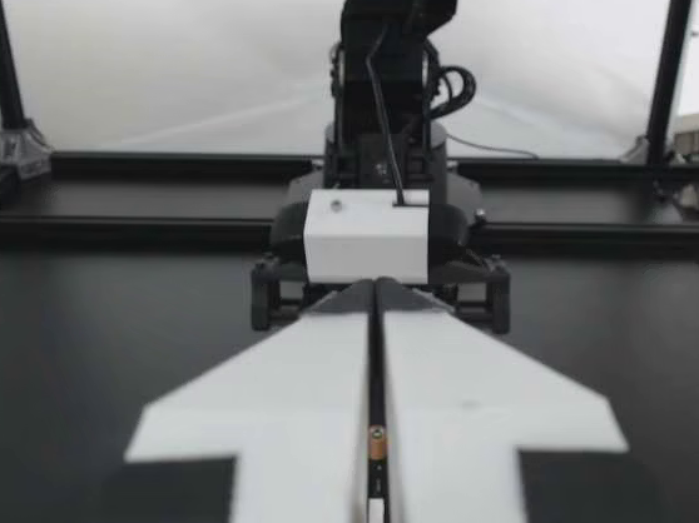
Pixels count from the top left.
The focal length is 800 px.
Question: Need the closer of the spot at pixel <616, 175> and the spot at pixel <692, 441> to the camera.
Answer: spot at pixel <692, 441>

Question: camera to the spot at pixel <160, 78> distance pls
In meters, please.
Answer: 0.920

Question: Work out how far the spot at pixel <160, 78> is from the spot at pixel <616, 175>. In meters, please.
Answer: 0.525

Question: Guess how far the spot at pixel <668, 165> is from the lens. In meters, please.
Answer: 0.870

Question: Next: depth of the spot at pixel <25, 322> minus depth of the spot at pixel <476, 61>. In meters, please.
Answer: -0.226

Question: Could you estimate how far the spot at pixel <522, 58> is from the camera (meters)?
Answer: 0.887

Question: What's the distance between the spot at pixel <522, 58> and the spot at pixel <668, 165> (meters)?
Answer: 0.201

